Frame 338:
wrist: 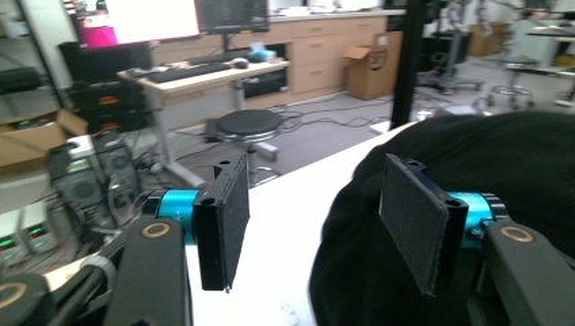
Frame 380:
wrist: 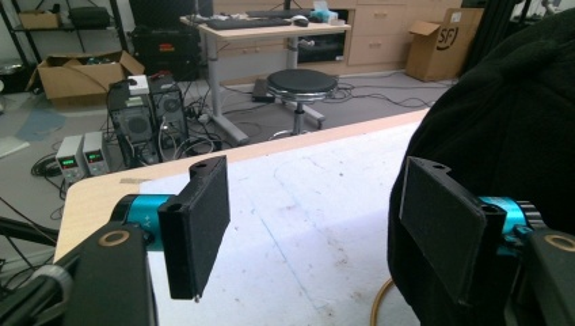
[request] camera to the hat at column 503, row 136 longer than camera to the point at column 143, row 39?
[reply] no
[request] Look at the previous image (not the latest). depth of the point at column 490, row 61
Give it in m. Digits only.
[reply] 4.48
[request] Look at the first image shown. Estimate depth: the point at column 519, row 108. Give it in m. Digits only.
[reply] 2.81
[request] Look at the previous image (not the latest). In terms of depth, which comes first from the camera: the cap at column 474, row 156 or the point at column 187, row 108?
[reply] cap at column 474, row 156
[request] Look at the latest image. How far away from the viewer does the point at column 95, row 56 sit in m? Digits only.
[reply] 2.20
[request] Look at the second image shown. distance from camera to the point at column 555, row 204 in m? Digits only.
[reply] 0.10
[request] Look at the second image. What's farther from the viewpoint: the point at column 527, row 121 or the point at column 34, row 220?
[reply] point at column 34, row 220
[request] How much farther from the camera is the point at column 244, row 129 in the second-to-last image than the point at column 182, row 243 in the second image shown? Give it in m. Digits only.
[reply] 1.19
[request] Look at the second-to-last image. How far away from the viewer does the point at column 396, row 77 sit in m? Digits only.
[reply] 1.53
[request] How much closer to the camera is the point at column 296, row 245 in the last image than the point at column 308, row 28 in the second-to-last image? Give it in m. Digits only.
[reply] 2.63
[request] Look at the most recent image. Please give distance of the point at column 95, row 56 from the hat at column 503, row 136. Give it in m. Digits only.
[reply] 2.70
